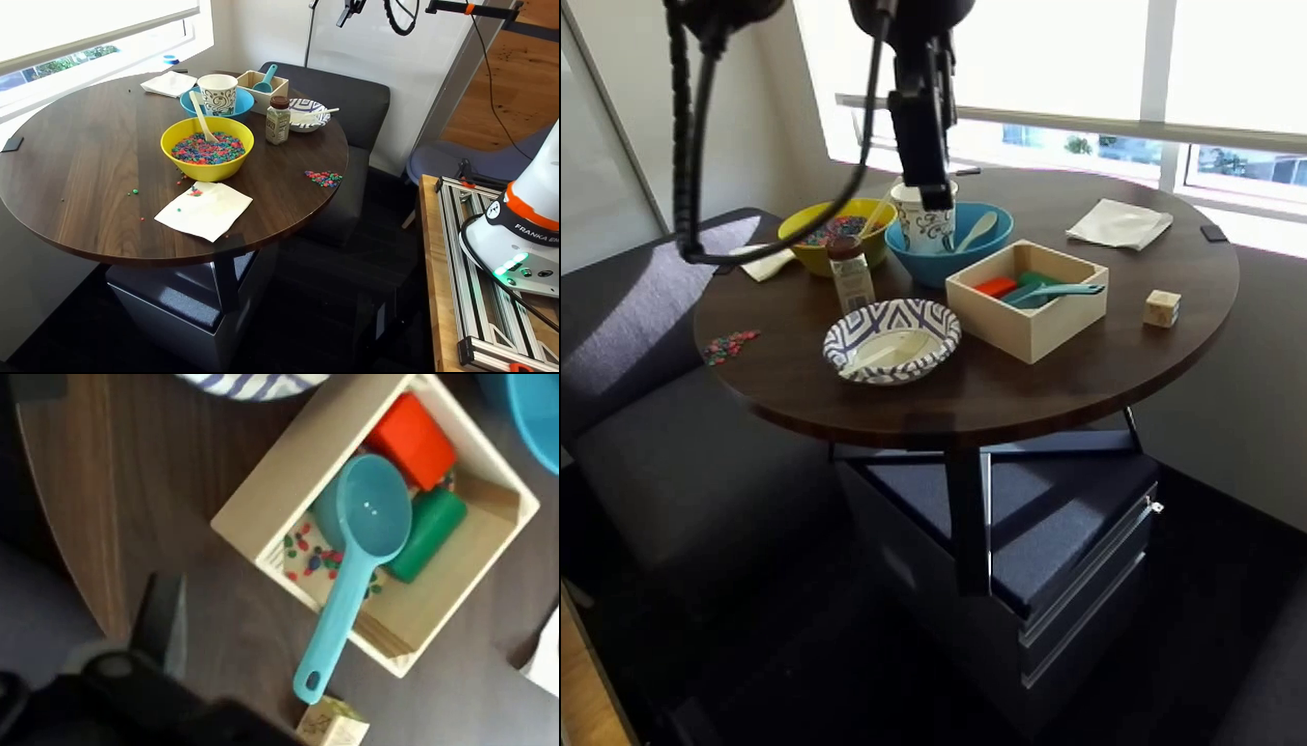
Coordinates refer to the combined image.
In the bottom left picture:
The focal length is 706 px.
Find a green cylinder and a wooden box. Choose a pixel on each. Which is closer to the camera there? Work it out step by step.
Green cylinder: pixel (430, 535), depth ≈ 43.1 cm
Wooden box: pixel (283, 475), depth ≈ 37.4 cm
Depths: 37.4 < 43.1
Closer: wooden box
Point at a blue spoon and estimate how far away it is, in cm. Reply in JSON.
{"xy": [336, 618], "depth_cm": 37.1}
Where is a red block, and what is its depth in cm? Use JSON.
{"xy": [412, 442], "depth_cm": 39.7}
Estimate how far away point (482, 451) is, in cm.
38.9
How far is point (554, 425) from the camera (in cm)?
46.3
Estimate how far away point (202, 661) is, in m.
0.43
